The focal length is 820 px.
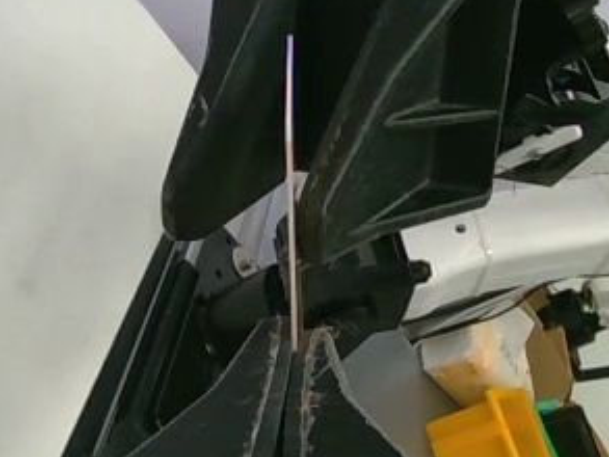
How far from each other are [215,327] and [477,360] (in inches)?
15.04

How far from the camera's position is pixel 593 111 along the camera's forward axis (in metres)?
0.33

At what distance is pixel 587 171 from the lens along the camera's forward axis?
1.344 feet

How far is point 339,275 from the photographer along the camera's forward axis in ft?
1.52

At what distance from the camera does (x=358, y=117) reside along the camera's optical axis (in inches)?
6.49

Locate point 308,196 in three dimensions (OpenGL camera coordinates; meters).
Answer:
(0.001, 0.006, -0.159)

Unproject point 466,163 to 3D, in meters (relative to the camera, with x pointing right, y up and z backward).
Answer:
(0.042, 0.017, -0.209)

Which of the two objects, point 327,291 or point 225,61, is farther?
point 327,291

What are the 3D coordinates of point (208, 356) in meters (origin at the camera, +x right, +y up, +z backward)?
(-0.061, -0.082, -0.523)

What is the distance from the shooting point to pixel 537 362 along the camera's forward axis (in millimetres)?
1006

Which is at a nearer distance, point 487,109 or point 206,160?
point 206,160

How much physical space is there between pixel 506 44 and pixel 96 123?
396 mm

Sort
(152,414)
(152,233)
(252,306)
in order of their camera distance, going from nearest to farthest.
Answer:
(152,414)
(252,306)
(152,233)

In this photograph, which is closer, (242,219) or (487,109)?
(487,109)

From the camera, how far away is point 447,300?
482 millimetres

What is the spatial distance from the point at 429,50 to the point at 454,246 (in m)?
0.28

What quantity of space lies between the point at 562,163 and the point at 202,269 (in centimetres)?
28.3

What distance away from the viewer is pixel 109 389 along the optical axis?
1.460ft

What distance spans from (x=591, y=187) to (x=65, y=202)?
1.028 feet

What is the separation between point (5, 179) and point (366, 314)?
0.21 meters

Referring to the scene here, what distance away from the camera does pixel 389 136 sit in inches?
7.04

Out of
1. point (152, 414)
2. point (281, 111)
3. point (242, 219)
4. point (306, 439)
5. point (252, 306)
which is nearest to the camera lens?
point (306, 439)

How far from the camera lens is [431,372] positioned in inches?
33.49
